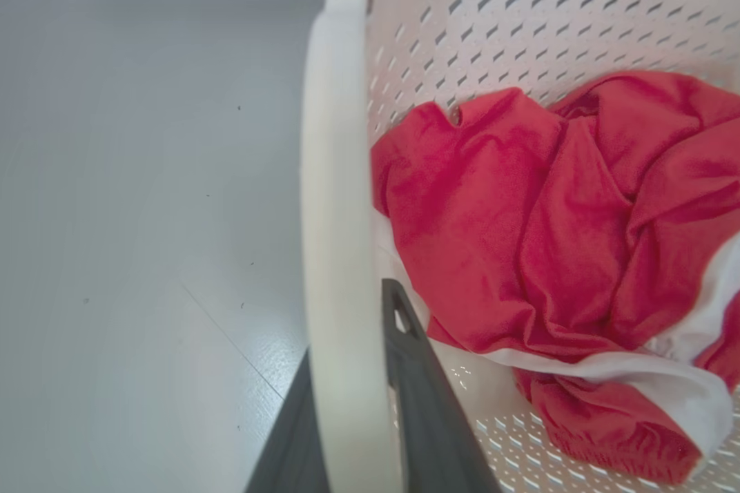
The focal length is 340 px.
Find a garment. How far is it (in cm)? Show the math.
Location: (578, 209)
Opposite edges: (533, 407), (596, 80)
Size in the image = sqrt((596 - 533)**2 + (407 - 80)**2) = 333 px
Real size ~ 18.2 cm
Depth = focal length * real size / size in the image = 340 * 18.2 / 333 = 18.6 cm
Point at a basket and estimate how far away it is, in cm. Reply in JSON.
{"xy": [452, 49], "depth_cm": 15.0}
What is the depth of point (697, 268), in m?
0.140
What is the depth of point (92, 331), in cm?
18.0
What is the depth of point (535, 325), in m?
0.180
